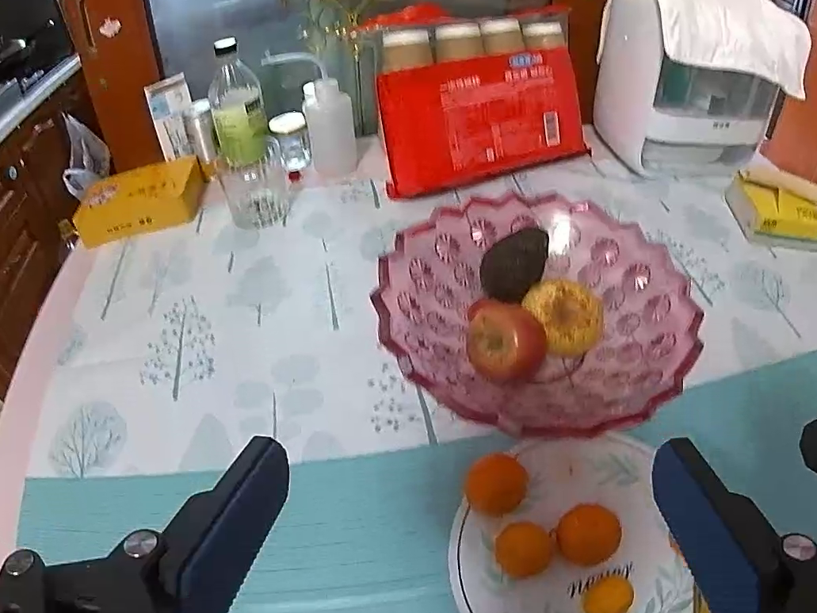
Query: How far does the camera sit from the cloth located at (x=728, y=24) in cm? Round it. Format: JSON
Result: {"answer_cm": 47}
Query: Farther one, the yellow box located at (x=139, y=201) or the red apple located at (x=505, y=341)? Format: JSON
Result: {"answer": "yellow box"}
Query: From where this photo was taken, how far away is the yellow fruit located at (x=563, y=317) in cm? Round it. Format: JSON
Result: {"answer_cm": 40}
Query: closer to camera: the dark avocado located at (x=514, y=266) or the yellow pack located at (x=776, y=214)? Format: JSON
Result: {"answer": "dark avocado"}
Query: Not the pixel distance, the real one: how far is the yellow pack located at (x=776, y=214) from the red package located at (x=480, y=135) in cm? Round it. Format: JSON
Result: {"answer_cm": 40}
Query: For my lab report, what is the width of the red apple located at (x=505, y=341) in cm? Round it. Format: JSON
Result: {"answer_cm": 6}
